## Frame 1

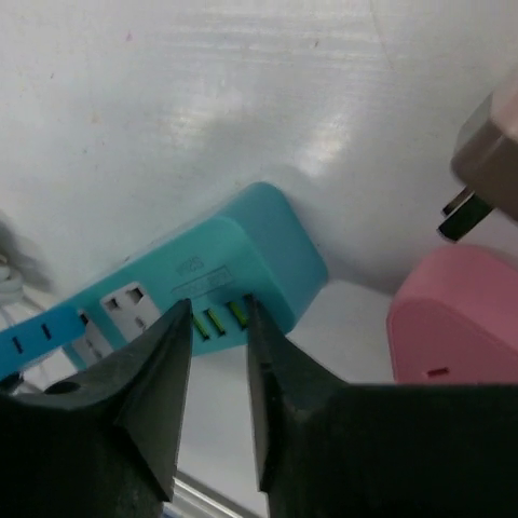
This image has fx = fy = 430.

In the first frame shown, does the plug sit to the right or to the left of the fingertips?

right

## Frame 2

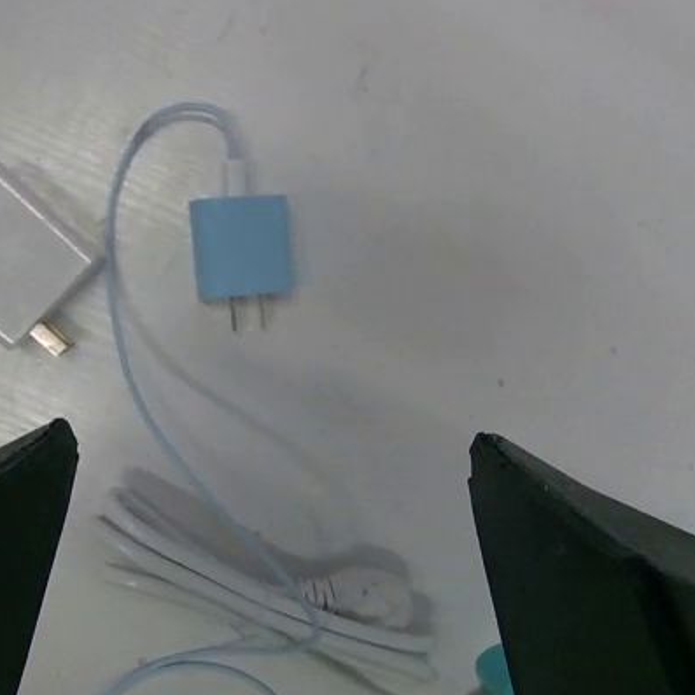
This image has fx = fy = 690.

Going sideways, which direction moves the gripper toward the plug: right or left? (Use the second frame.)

left

